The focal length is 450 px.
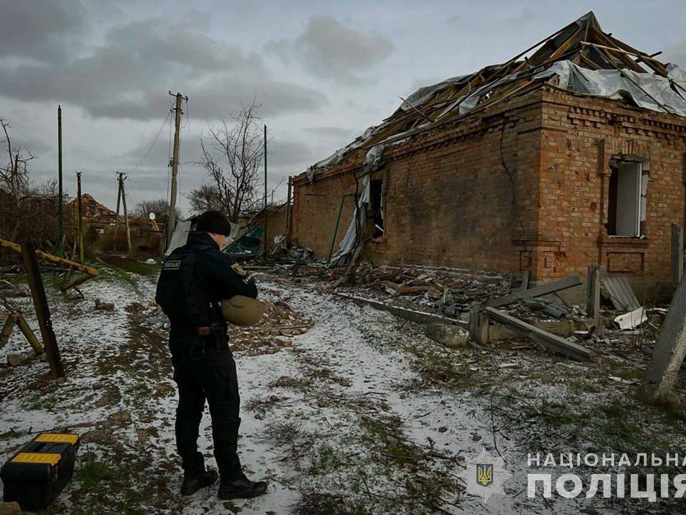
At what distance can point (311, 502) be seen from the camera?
9.06 feet

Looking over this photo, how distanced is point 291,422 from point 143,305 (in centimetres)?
598

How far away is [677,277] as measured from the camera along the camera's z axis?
665 centimetres

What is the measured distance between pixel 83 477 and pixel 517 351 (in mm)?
5225

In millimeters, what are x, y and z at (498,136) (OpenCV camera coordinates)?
(3015, -2338, 8631)

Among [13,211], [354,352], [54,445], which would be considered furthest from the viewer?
[13,211]

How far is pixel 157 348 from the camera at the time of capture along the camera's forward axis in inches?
240

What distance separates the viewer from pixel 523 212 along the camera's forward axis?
320 inches

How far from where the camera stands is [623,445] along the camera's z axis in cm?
342

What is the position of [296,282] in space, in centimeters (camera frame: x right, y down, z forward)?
(-129, 71, 1252)

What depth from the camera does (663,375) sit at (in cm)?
413

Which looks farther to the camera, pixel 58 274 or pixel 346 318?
pixel 58 274

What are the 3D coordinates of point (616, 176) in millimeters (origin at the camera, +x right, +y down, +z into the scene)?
(5791, -1703, 9449)

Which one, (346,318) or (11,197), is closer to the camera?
(346,318)

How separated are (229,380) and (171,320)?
581mm

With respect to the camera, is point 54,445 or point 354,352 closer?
point 54,445

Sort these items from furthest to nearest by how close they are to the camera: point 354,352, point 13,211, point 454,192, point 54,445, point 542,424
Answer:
point 13,211, point 454,192, point 354,352, point 542,424, point 54,445

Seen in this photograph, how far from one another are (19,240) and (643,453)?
19.8 meters

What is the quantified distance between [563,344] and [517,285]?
2.38 m

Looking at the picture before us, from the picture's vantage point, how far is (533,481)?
305cm

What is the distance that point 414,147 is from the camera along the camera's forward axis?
1089cm

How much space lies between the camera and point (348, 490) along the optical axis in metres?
2.89

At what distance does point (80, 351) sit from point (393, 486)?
4.35m
